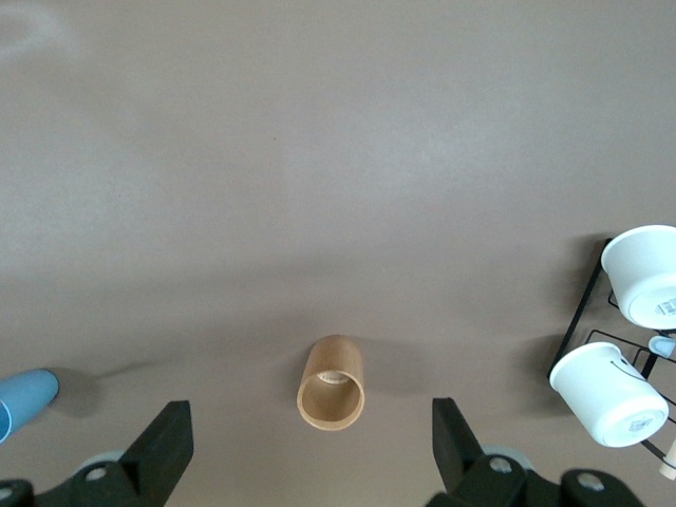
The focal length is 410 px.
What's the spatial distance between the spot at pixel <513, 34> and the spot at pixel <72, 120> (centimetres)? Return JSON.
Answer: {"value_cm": 62.7}
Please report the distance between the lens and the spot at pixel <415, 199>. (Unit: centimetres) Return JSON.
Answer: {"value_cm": 57.6}
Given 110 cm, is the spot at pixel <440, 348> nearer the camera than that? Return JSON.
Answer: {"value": true}
